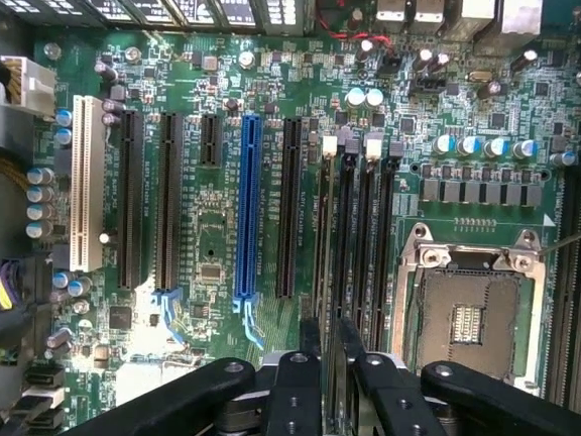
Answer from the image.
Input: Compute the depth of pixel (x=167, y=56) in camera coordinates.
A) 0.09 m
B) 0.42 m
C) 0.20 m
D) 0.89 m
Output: C
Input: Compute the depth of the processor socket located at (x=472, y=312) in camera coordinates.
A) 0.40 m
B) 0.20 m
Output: B
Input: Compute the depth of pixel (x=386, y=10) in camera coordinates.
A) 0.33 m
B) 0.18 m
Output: B
